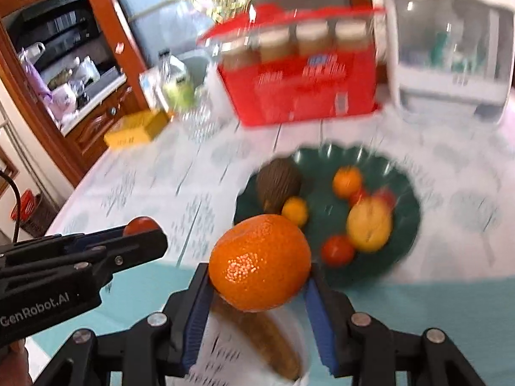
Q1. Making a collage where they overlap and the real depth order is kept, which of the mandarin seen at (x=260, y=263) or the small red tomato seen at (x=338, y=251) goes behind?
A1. the small red tomato

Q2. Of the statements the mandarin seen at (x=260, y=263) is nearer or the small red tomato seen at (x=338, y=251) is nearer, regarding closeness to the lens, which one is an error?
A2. the small red tomato is nearer

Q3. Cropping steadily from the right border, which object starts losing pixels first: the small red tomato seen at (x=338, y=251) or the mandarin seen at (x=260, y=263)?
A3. the small red tomato

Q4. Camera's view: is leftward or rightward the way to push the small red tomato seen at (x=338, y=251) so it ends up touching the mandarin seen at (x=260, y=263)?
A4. leftward

